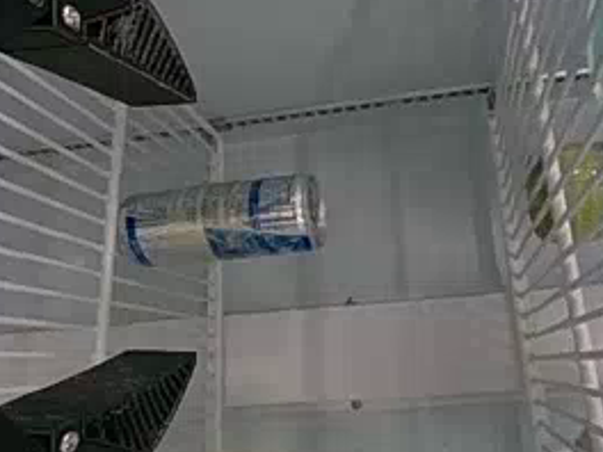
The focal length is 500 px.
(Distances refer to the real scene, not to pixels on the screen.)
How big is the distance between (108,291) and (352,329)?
8.38 inches

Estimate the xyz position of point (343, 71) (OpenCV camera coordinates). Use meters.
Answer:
(0.038, -0.134, 0.429)

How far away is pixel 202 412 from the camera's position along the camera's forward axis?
1.535 ft

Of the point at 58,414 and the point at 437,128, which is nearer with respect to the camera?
the point at 58,414

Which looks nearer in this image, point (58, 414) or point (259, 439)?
point (58, 414)

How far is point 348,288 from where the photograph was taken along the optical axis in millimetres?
483

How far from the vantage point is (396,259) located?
0.477m

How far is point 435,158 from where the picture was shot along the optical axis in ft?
1.595

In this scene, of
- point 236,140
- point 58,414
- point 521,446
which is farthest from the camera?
point 236,140

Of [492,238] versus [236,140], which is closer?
[492,238]

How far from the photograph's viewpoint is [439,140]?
1.601ft

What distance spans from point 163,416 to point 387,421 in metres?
0.335

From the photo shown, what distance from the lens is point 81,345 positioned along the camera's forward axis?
525mm

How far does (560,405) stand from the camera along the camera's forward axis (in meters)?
0.355

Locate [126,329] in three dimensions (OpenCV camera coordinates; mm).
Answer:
(-167, 101, 509)

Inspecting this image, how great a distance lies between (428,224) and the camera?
1.558 ft

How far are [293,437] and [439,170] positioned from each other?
0.289 m

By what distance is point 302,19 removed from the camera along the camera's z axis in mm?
366

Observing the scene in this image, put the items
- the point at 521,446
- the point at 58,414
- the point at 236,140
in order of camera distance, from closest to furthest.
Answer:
the point at 58,414
the point at 521,446
the point at 236,140

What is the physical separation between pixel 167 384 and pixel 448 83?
380 millimetres

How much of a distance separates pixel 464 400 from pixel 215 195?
0.900 ft

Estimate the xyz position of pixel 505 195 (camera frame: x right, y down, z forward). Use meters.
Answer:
(0.184, -0.028, 0.426)

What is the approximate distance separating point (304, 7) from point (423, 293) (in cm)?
26.9
